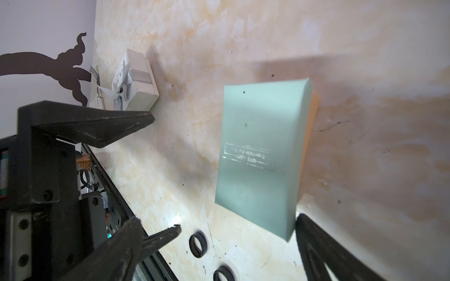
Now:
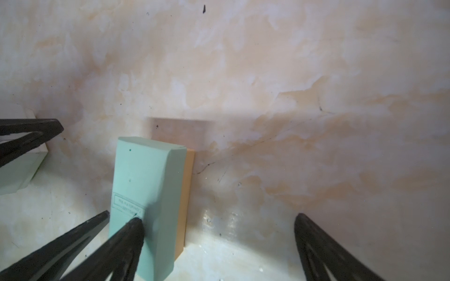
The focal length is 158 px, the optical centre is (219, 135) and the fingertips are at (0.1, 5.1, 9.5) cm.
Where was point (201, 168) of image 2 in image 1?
[327, 126]
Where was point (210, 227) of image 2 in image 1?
[325, 191]
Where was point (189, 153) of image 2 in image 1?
[316, 100]
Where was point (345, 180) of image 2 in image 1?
out of view
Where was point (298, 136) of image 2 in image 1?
out of view
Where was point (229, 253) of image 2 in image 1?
[349, 224]
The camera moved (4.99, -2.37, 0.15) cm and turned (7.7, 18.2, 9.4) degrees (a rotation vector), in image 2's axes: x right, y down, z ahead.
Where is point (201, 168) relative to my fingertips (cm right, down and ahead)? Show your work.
In image 1: (327, 126)
Lens distortion: small
With the camera's turn undone = (327, 126) rotated by (-7.7, -18.2, -9.4) degrees = (264, 136)
Disparity in x = 264 - 201 = 63 px
Pixels from centre = 264 - 219 = 45 px
Depth = (focal length × move right - pixels from centre × move ahead) / disparity = (158 × 4.99 - 45 × 0.15) / 63 = (788.42 - 6.75) / 63 = 781.67 / 63 = 12.4 cm
Right of the camera = (x - centre x) × depth / focal length = (201 - 219) × 12.4 / 158 = -1.4 cm
Down from the camera = (y - centre y) × depth / focal length = (168 - 135) × 12.4 / 158 = 2.6 cm
From the fingertips = (right, down, depth) - fingertips = (-1.4, 2.6, 12.4) - (0.1, 5.1, 9.5) = (-1.5, -2.5, 2.9) cm
Is that point where the fingertips would close? no
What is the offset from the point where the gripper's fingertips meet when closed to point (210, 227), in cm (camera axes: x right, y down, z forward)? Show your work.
In image 1: (325, 191)
Lens distortion: small
With the camera's turn undone = (325, 191) rotated by (-7.7, -18.2, -9.4) degrees = (275, 193)
Disparity in x = 275 - 210 = 65 px
Pixels from centre = 275 - 219 = 56 px
Depth = (focal length × move right - pixels from centre × move ahead) / disparity = (158 × 4.99 - 56 × 0.15) / 65 = (788.42 - 8.4) / 65 = 780.02 / 65 = 12.0 cm
Right of the camera ≈ -0.7 cm
Down from the camera ≈ 6.6 cm
From the fingertips = (right, down, depth) - fingertips = (-0.7, 6.6, 12.0) - (0.1, 5.1, 9.5) = (-0.8, 1.5, 2.5) cm
Is that point where the fingertips would close? no
